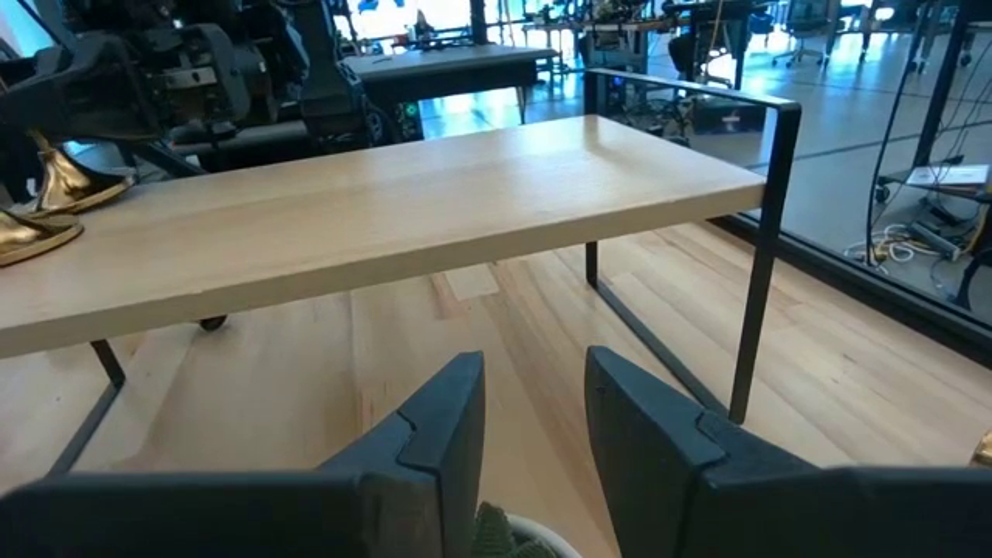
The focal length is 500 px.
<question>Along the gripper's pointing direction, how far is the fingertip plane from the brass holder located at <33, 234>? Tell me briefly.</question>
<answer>Around 130 millimetres to go.</answer>
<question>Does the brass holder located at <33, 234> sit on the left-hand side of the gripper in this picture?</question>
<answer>yes</answer>
